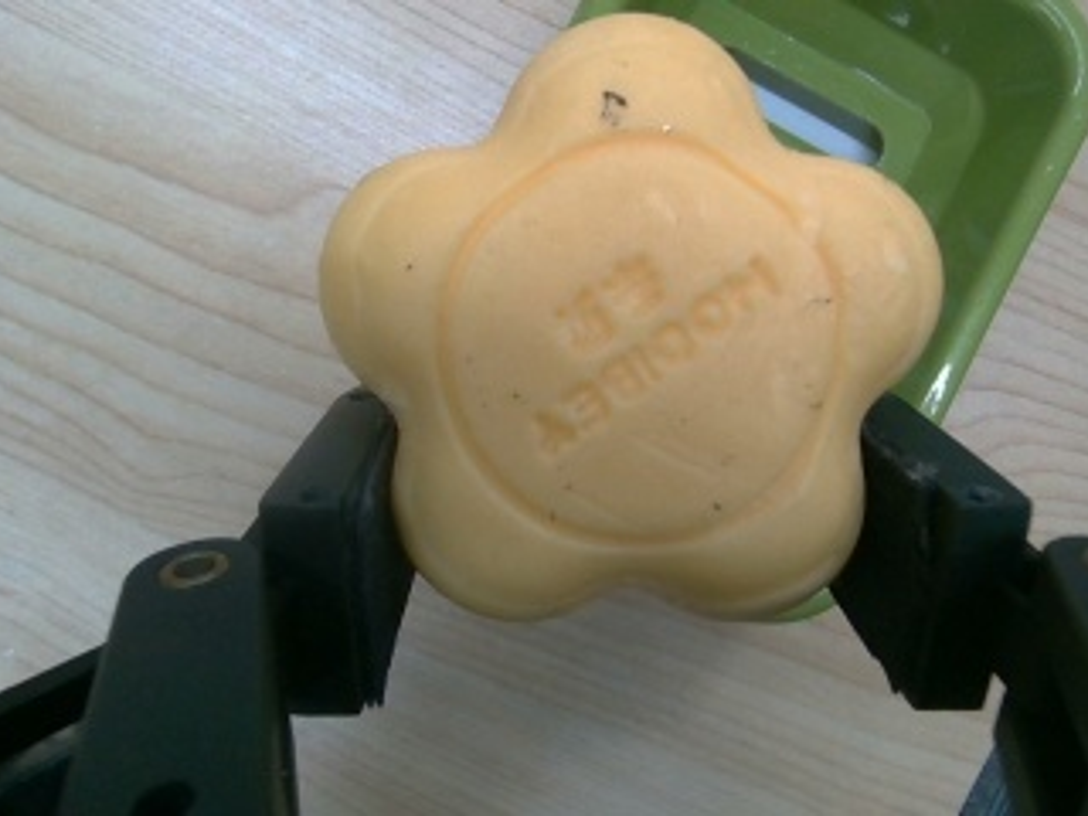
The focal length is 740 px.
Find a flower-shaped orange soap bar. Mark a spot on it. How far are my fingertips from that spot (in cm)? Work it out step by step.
Where the fingertips would meet: pixel (628, 450), depth ≈ 11.2 cm
Flower-shaped orange soap bar: pixel (634, 290), depth ≈ 6.8 cm
Forward = object depth - fingertip depth = 6.8 - 11.2 = -4.4 cm
Right of the fingertips ≈ -0.3 cm
Down from the fingertips ≈ -1.7 cm
Straight-line distance = sqrt(forward^2 + right^2 + down^2) = sqrt((-4.4)^2 + (-0.3)^2 + (-1.7)^2) = 4.7 cm
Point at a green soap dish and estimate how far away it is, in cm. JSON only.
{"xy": [940, 90], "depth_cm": 15.7}
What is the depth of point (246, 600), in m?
0.06
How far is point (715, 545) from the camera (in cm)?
7.4
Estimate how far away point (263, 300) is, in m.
0.16
